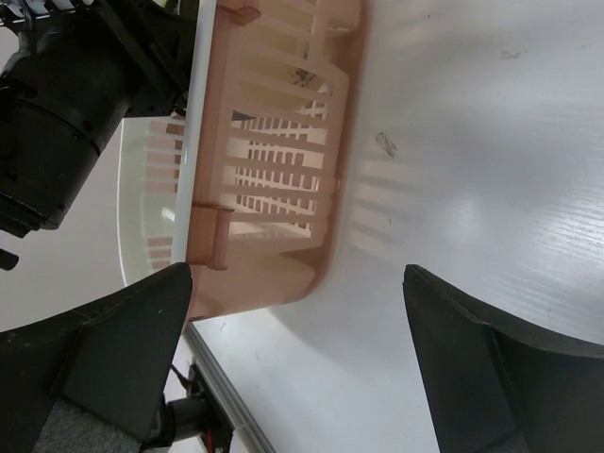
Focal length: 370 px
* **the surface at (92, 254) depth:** 73.6 cm
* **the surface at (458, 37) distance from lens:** 27.3 cm
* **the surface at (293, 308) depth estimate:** 43.9 cm
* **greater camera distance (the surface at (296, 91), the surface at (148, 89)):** the surface at (296, 91)
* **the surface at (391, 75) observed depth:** 32.7 cm
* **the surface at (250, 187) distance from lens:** 29.5 cm
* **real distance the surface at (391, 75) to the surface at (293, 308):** 27.2 cm
